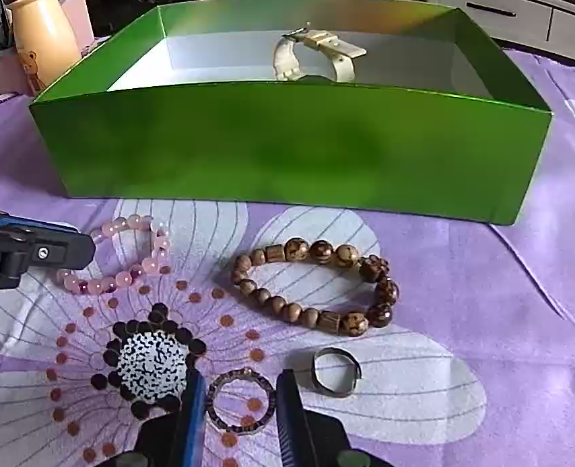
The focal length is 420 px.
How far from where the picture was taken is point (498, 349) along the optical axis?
160 millimetres

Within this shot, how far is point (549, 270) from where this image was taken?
189 mm

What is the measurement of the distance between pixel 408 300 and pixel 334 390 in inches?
2.20

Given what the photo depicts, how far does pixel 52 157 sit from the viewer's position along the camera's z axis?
220 millimetres

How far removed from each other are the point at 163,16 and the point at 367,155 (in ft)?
0.878

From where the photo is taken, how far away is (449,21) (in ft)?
1.021

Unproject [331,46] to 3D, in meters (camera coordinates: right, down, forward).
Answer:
(0.032, -0.127, 0.260)

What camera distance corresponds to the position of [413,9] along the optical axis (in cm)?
31.1

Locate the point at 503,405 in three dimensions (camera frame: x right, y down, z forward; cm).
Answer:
(9.0, 6.6, 14.1)

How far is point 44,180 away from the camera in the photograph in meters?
0.263

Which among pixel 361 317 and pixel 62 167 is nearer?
pixel 361 317

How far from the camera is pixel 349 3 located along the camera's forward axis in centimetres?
31.8

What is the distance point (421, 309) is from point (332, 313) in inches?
1.68

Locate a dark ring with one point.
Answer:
(241, 403)

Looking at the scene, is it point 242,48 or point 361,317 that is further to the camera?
point 242,48

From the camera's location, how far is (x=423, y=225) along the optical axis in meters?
0.215

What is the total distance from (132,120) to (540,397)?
0.760ft

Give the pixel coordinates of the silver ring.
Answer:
[336,371]

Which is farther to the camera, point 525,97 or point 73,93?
point 73,93
